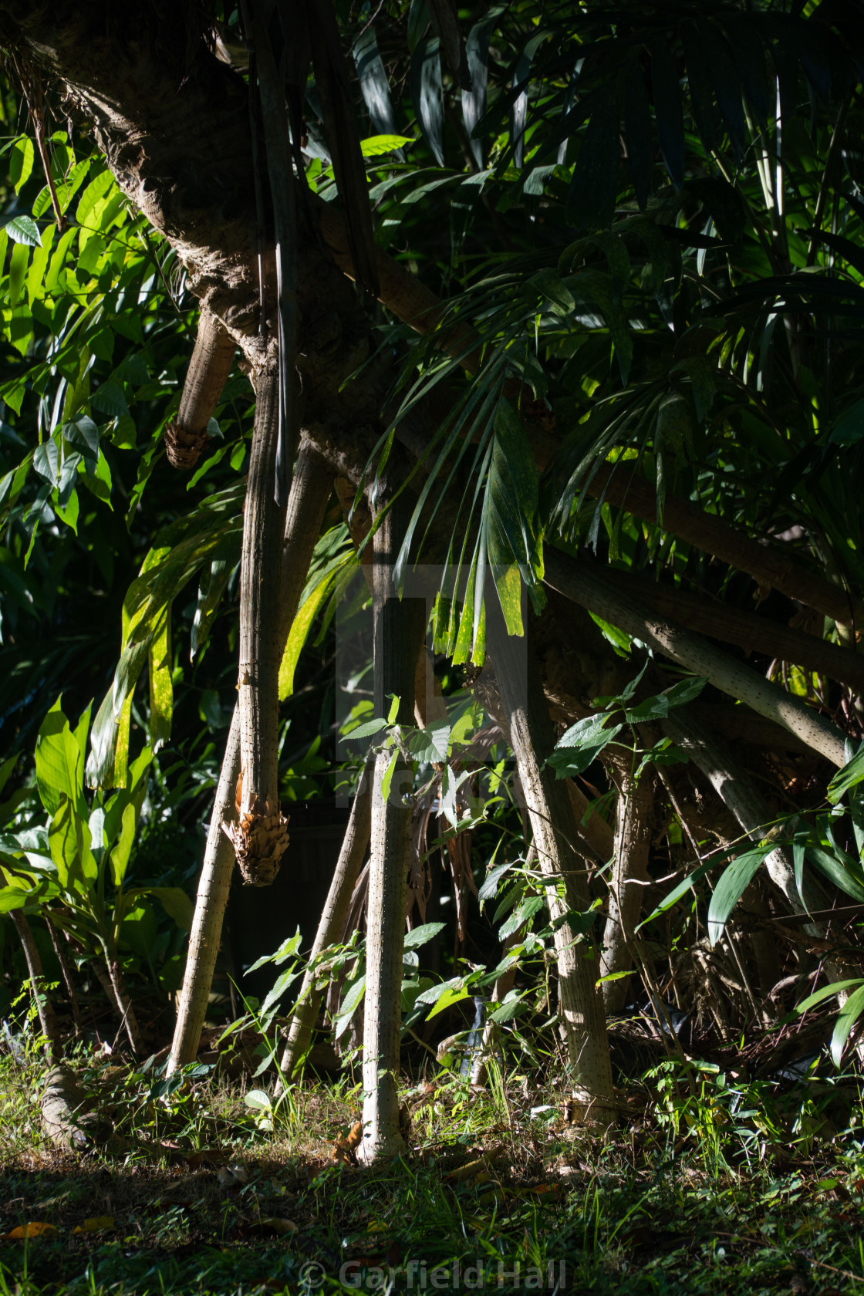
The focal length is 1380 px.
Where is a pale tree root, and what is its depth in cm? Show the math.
Pixel: (389, 855)
Endpoints: (379, 1156), (399, 508)
Apparent size = sqrt((399 - 379)**2 + (1156 - 508)**2) = 648 px
Actual size ~ 120.0 cm
Depth = focal length * actual size / apparent size = 1380 * 120.0 / 648 = 255.6 cm
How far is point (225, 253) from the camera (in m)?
2.579
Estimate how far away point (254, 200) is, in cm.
255.9
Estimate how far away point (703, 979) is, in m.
2.884
